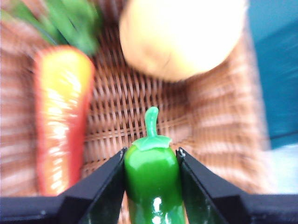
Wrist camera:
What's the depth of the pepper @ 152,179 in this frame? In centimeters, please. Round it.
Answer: 10 centimeters.
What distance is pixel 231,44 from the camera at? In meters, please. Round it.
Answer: 0.13 meters.
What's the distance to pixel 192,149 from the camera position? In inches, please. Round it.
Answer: 8 inches.
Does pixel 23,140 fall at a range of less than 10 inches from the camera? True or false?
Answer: True.
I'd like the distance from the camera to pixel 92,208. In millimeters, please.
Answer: 72 millimeters.
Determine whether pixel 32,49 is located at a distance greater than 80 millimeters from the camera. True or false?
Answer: True.
